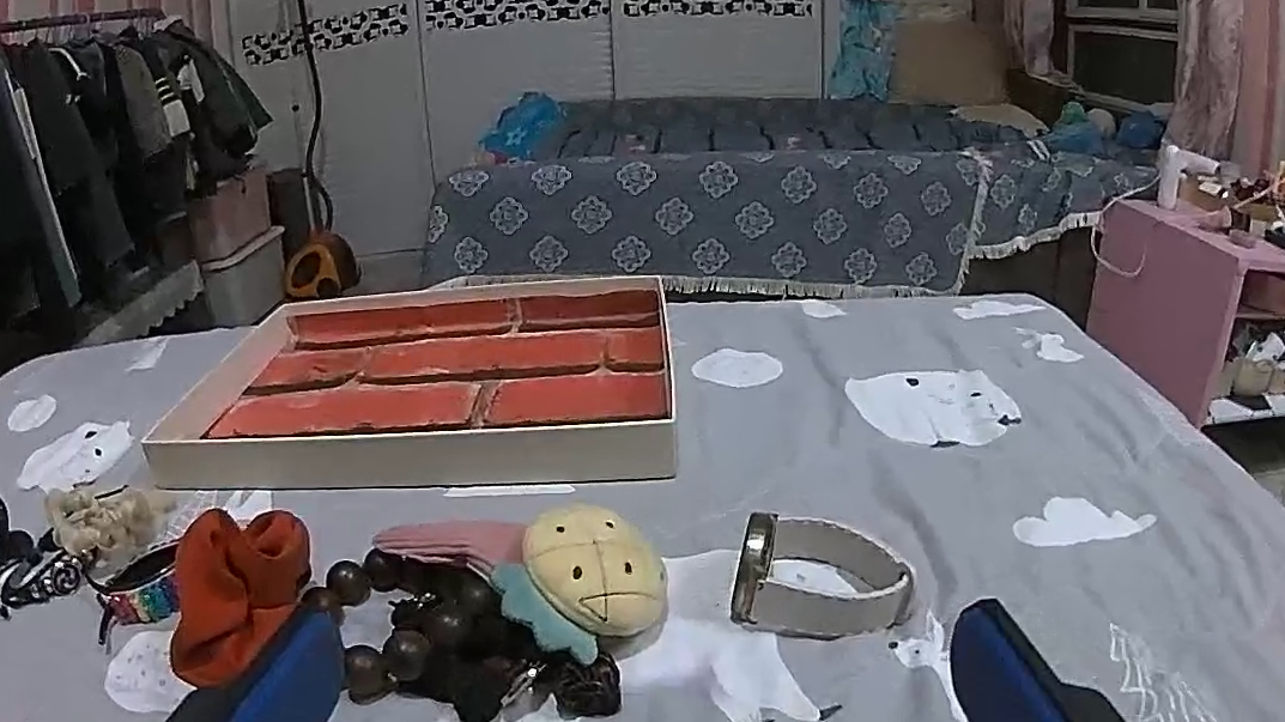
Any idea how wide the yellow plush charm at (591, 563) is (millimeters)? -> 60
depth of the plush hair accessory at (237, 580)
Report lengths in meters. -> 0.243
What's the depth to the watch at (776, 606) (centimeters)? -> 27.6
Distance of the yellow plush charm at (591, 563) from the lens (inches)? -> 10.7
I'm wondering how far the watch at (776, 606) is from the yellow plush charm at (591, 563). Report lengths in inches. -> 2.9
